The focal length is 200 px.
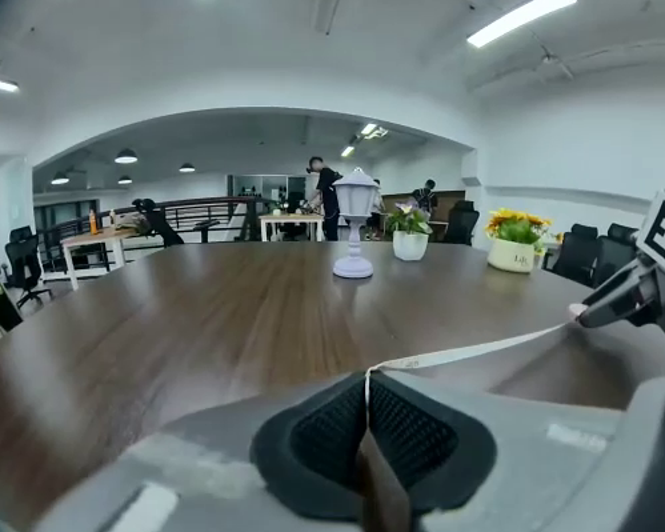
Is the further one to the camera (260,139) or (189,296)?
(260,139)

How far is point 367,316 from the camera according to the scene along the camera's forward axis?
0.23 meters

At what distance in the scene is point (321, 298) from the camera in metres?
0.28

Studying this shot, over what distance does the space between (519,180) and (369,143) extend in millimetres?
3771

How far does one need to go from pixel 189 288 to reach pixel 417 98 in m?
3.35

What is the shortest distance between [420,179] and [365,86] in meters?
2.52

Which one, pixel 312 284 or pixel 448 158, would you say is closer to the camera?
pixel 312 284

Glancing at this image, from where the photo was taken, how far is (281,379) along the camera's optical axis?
0.14 meters

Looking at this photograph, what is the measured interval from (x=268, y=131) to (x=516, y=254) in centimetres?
557.7

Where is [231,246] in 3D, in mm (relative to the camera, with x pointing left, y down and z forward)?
(329, -65, 627)

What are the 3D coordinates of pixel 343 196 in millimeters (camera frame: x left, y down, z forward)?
(-16, -115, 323)

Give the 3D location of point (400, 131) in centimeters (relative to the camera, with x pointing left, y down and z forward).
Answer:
(-95.8, -201.7, 254.5)

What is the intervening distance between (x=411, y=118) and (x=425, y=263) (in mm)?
2861

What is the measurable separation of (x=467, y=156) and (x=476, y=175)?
40.1 cm

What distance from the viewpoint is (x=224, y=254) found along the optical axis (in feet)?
1.72

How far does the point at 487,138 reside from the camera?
7.612 ft

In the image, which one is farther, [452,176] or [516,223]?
[452,176]

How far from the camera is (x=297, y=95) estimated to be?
205.9 centimetres

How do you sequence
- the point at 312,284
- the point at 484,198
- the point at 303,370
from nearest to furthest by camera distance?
1. the point at 303,370
2. the point at 312,284
3. the point at 484,198

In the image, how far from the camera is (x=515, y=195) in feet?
7.00

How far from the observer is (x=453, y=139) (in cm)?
240.2

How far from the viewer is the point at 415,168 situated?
411.6 centimetres

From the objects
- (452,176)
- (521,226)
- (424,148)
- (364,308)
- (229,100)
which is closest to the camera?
(364,308)
